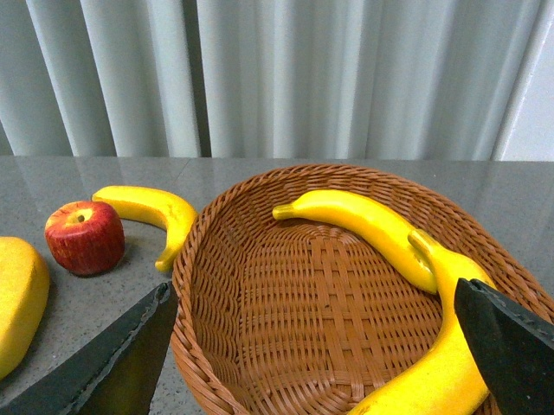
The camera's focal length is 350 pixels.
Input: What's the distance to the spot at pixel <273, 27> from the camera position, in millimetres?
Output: 534
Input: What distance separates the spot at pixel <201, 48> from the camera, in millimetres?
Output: 554
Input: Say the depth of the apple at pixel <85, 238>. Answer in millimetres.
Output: 318
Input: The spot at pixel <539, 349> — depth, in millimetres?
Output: 73
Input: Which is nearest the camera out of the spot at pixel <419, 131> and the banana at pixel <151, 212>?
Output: banana at pixel <151, 212>
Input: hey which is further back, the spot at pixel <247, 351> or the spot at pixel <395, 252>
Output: spot at pixel <395, 252>
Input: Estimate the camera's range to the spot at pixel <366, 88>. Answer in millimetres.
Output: 589
